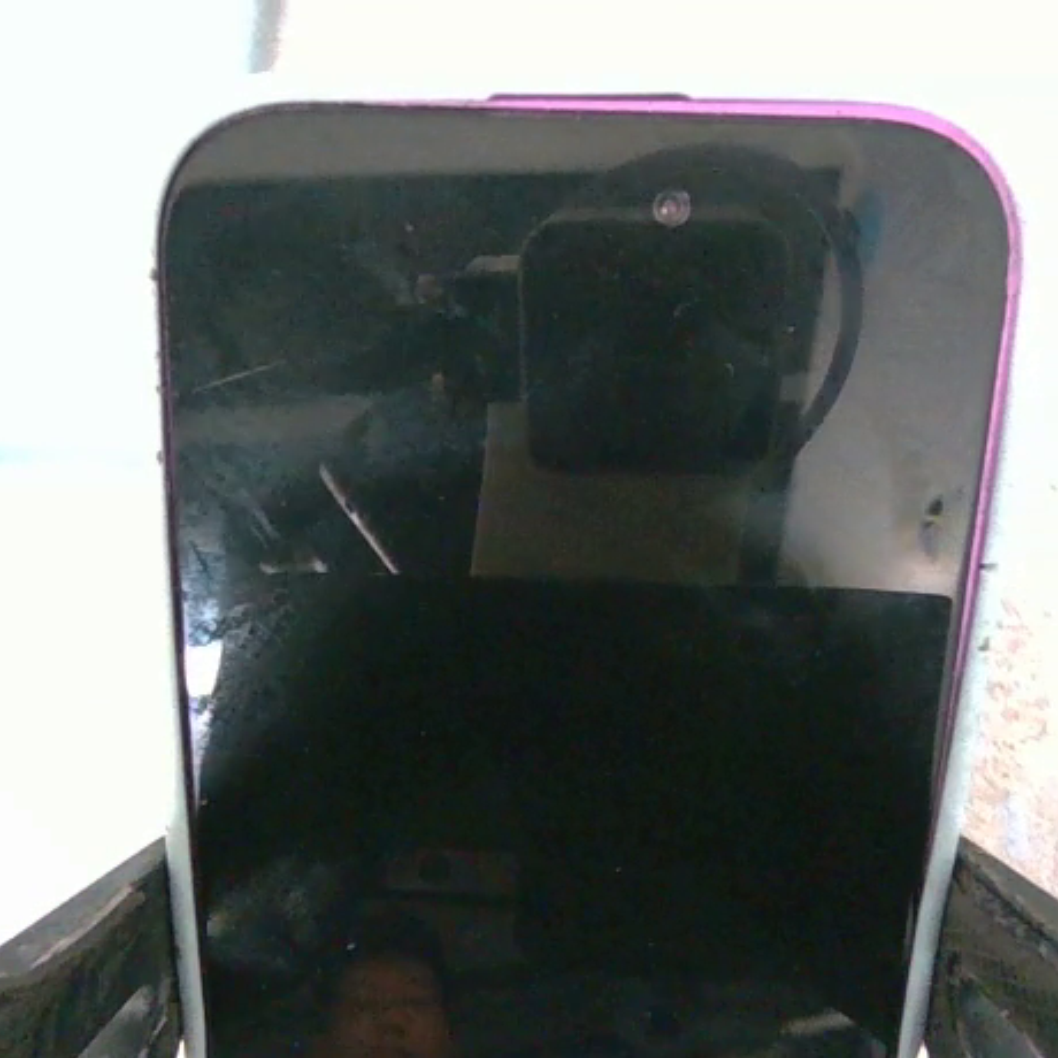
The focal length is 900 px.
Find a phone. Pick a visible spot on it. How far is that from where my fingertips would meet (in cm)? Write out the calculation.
Where the fingertips would meet: at (557, 882), depth ~ 9.5 cm
Phone: at (583, 412), depth ~ 7.0 cm
Forward = object depth - fingertip depth = 7.0 - 9.5 = -2.5 cm
Right of the fingertips ~ 0.1 cm
Down from the fingertips ~ -4.6 cm
Total distance = sqrt(forward**2 + right**2 + down**2) = sqrt((-2.5)**2 + 0.1**2 + (-4.6)**2) = 5.2 cm
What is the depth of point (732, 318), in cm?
6.9
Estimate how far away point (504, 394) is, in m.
0.070
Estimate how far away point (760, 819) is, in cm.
7.6
